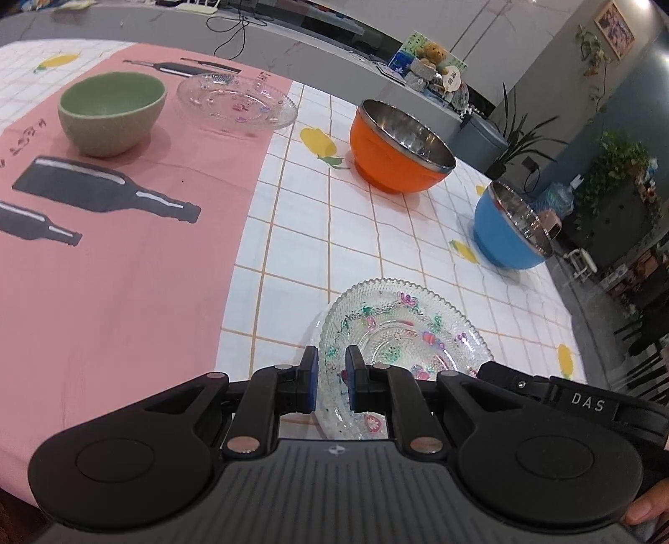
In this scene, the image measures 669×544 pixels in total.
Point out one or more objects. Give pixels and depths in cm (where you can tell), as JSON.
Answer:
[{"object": "pink mat", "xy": [105, 293], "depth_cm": 14.3}, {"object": "clear glass plate", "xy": [401, 326]}, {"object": "grey counter", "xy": [293, 46], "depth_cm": 107.9}, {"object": "green bowl", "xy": [112, 111]}, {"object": "orange steel-lined bowl", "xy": [397, 159], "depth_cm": 27.7}]

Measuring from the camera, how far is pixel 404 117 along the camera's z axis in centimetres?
34.2

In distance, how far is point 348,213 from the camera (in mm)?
282

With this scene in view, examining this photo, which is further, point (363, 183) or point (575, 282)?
point (575, 282)

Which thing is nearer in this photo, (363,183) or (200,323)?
(200,323)

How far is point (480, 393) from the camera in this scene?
83 mm

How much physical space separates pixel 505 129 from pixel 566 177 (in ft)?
2.885

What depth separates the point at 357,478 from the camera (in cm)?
5.0

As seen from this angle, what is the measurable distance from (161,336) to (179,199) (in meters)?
0.107

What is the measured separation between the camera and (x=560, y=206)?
1.869m

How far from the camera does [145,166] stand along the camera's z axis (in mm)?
204

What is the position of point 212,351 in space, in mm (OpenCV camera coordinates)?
(-67, 39, 158)

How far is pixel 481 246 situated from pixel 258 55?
130.9 cm

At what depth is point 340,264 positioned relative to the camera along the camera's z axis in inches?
9.48

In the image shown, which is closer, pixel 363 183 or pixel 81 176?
pixel 81 176

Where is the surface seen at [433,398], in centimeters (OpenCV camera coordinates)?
(3.1, 3.8, 9.2)

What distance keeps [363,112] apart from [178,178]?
0.186m

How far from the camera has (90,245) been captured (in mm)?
151
